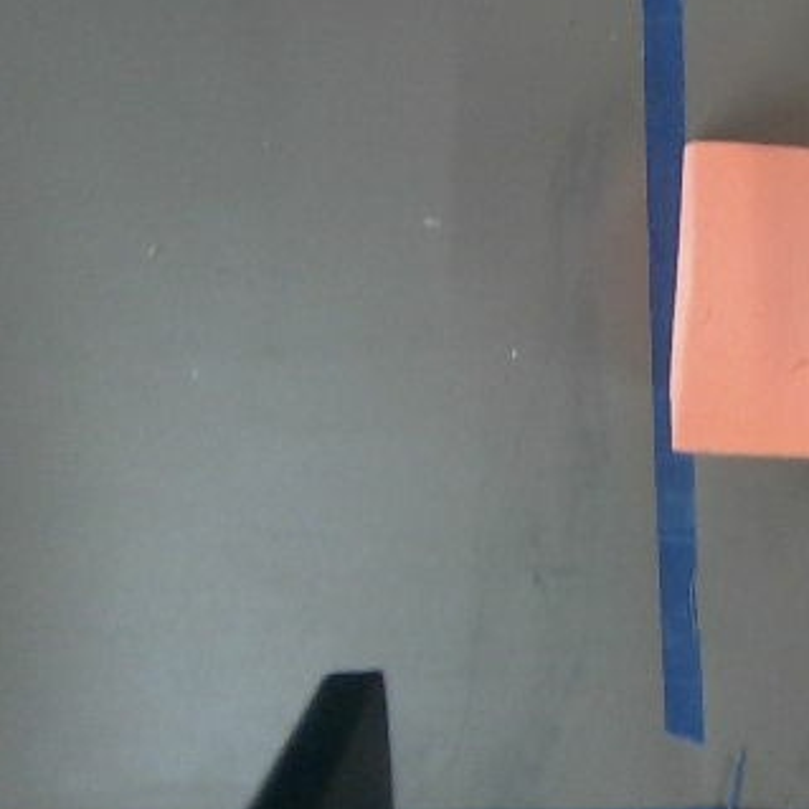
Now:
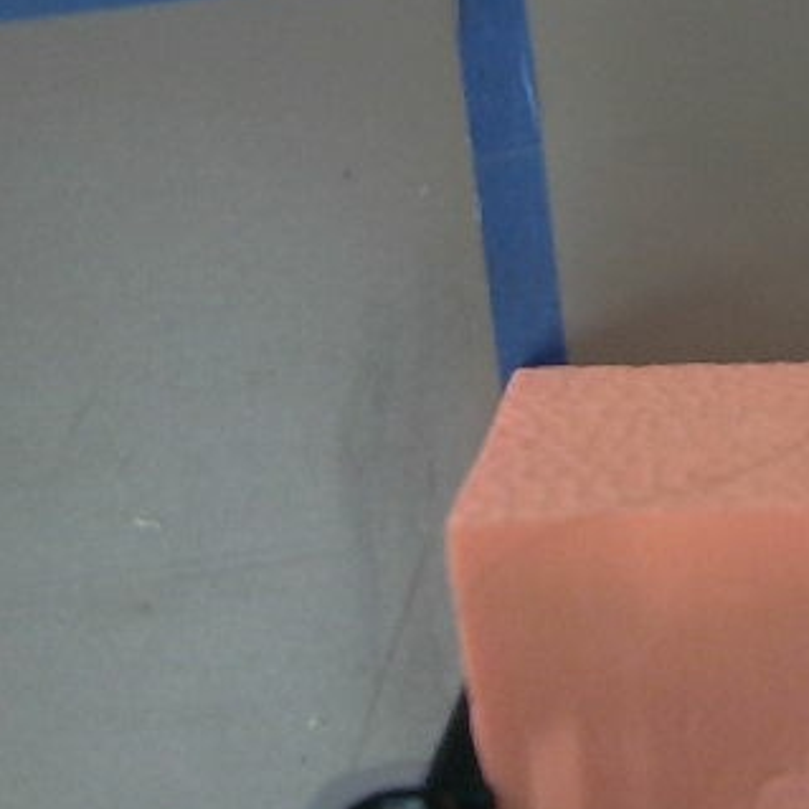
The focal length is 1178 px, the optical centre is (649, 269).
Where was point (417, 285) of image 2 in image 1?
[604, 91]
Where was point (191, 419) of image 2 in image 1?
[465, 161]
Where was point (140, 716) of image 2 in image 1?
[412, 341]
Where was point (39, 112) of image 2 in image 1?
out of view
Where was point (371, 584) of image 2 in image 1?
[559, 268]
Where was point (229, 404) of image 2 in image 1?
[488, 154]
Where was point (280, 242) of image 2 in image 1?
[528, 60]
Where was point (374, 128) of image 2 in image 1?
out of view
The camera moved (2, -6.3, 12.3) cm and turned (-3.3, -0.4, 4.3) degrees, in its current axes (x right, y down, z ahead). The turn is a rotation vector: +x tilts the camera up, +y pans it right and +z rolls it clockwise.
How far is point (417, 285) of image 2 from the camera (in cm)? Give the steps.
Same point in image 1: (604, 91)
Lens distortion: small
Without the rotation = (604, 91) rotated by (3.3, 0.4, -4.3) degrees = (596, 25)
Shift in y = 25 − 285 = -260 px
Pixels from centre = 25 − 269 = -244 px
Depth = (focal length × move down − pixels from centre × move ahead) ÷ shift = (1178 × (-6.3) − (-244) × 12.3) ÷ (-260) = (-7421.4 − (-3001.2)) ÷ (-260) = -4420.2 ÷ (-260) = 17.0 cm
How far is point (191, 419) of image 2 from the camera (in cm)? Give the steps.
Same point in image 1: (465, 161)
Lens distortion: small
Without the rotation = (465, 161) rotated by (3.3, 0.4, -4.3) degrees = (462, 106)
Shift in y = 106 − 419 = -313 px
Pixels from centre = 106 − 269 = -163 px
Depth = (focal length × move down − pixels from centre × move ahead) ÷ shift = (1178 × (-6.3) − (-163) × 12.3) ÷ (-313) = (-7421.4 − (-2004.9)) ÷ (-313) = -5416.5 ÷ (-313) = 17.3 cm
